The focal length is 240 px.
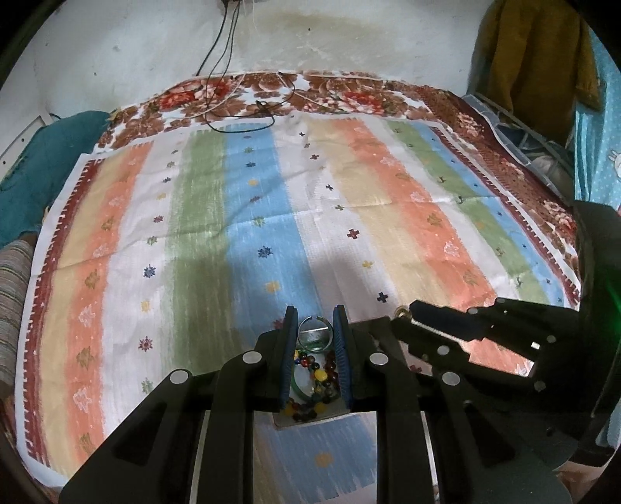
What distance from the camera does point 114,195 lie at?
387mm

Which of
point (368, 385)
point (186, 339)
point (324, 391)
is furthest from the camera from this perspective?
point (186, 339)

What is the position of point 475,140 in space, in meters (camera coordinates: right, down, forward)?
(0.703, -0.504, 0.777)

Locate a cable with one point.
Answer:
(217,69)

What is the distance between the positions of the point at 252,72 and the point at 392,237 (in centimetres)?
81.5

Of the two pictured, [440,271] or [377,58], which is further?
[377,58]

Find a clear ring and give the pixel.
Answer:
(314, 330)

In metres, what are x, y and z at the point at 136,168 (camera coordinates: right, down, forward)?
(-0.440, -0.215, 0.440)

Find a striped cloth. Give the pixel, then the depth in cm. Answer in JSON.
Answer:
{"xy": [252, 201], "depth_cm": 40.7}

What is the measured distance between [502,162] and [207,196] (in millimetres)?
1055

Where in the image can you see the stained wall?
(116, 50)

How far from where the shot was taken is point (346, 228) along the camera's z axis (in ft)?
1.277

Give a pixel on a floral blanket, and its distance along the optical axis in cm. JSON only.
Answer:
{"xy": [341, 92], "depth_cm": 72.8}

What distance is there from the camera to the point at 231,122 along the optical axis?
23.08 inches

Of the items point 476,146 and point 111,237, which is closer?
point 111,237

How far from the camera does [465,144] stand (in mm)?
740

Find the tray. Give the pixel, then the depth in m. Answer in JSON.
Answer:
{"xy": [288, 422], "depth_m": 0.216}

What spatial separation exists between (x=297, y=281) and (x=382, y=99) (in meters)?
0.816

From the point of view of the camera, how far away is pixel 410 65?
77.7 centimetres

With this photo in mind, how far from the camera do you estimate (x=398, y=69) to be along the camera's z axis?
0.794 meters

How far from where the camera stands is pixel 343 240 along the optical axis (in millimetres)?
374

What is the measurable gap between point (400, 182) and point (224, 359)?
48.0cm

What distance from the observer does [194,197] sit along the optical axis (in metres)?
0.401
